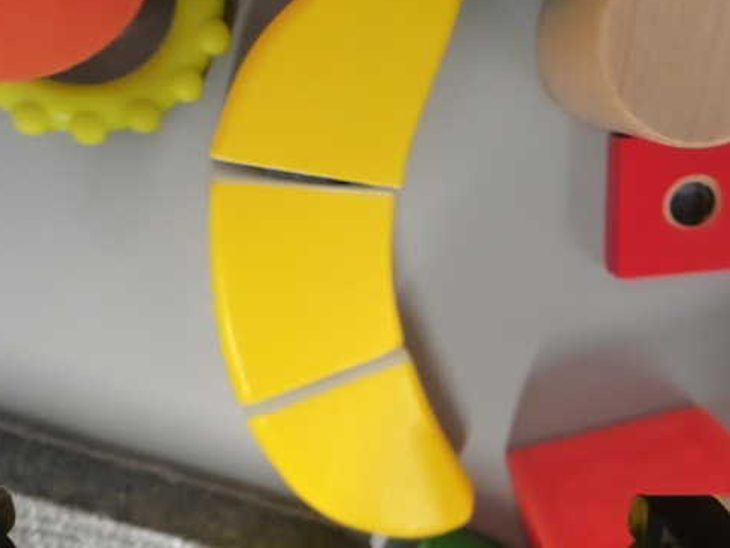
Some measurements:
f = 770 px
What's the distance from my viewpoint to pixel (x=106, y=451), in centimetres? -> Maybe 20 centimetres.
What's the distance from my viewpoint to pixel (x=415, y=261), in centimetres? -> Maybe 20 centimetres.
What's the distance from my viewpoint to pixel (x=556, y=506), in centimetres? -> Maybe 18 centimetres.
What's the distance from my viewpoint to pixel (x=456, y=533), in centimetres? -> Maybe 21 centimetres.
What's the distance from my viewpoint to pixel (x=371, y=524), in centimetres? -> Maybe 18 centimetres.
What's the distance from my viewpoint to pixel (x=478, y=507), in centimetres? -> Maybe 22 centimetres.
